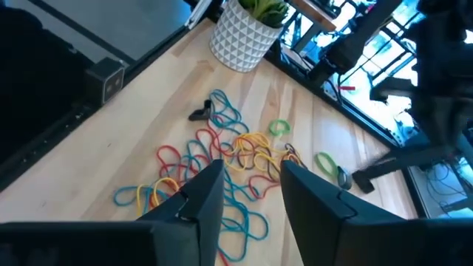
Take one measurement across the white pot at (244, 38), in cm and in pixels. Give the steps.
True size: about 12.2 cm
Edge pixels: (217, 23), (264, 53)
Size in the image = sqrt((264 - 217)^2 + (53 - 23)^2) = 56 px
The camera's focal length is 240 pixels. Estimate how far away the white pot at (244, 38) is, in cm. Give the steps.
Depth = focal length * true size / size in the image = 240 * 12.2 / 56 = 52.3 cm
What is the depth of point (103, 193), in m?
0.26
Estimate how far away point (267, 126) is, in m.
0.49
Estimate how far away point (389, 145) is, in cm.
76.7
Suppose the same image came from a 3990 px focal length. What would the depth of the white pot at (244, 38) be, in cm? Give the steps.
Depth = focal length * true size / size in the image = 3990 * 12.2 / 56 = 869.2 cm
